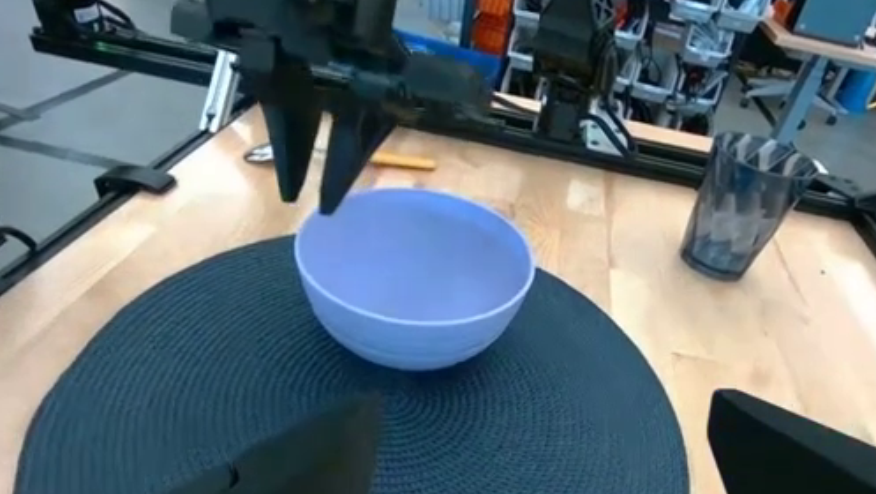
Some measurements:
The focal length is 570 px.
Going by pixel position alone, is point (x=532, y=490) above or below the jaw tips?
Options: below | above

below

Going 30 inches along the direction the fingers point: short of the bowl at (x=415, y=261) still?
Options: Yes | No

No

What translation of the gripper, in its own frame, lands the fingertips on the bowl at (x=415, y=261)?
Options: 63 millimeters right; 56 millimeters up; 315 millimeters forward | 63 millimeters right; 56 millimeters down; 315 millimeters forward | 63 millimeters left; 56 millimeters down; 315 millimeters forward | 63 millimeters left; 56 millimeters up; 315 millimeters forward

63 millimeters left; 56 millimeters down; 315 millimeters forward

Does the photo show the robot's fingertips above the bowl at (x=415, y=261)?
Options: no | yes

no

